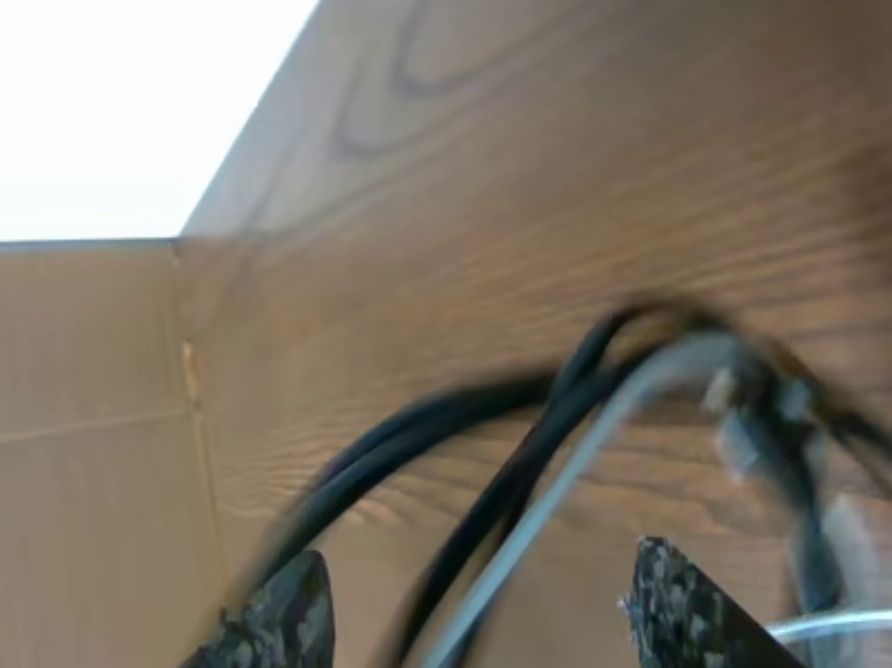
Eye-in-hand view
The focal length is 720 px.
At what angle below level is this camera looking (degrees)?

around 32 deg

